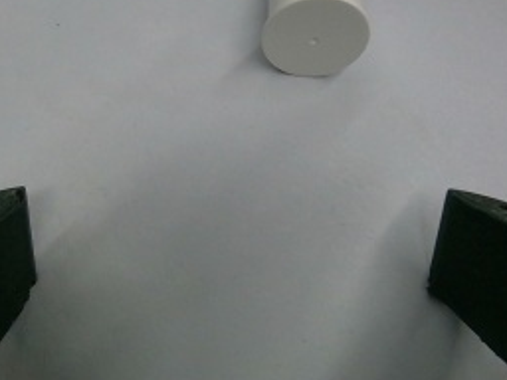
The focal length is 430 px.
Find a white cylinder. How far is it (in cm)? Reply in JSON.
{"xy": [315, 34], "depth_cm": 11.0}
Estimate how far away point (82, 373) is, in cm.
9.1
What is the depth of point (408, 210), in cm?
10.7
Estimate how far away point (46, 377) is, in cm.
9.1
